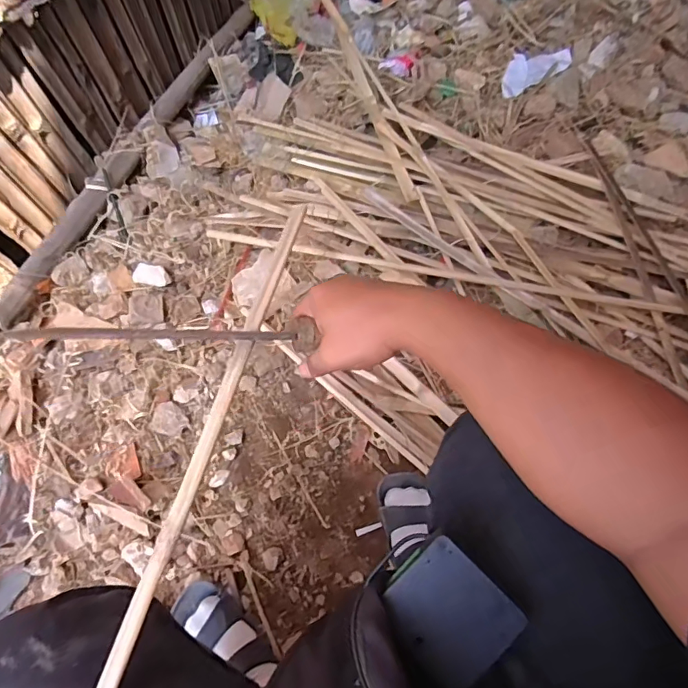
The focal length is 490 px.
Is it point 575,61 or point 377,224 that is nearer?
point 377,224

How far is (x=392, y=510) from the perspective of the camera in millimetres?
720

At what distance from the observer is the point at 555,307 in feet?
2.776

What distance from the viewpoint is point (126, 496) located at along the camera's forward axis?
72.5 cm

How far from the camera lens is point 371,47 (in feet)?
3.732

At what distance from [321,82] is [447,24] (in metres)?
0.368

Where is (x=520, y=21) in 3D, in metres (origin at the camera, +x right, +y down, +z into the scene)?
(0.428, -0.781, 1.179)

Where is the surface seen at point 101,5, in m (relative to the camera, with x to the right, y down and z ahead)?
(-0.434, -0.607, 0.874)

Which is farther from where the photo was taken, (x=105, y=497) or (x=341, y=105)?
(x=341, y=105)

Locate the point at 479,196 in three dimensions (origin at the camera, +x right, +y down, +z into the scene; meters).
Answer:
(0.256, -0.278, 0.921)

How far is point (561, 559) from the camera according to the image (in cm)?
32.8

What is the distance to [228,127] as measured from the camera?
1078mm

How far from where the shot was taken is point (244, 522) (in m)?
0.755

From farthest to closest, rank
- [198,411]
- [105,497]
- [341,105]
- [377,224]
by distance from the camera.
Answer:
[341,105] > [377,224] > [198,411] > [105,497]

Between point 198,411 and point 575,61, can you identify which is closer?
point 198,411

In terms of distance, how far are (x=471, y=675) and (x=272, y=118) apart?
42.43 inches

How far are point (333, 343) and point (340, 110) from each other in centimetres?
89.1

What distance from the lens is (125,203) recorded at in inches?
36.42

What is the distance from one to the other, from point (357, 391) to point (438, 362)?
473mm

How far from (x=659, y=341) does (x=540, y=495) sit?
62.8cm

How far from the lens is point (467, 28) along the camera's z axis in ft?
3.919

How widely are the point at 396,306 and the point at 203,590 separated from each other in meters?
0.539

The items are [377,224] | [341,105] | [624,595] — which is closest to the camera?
[624,595]
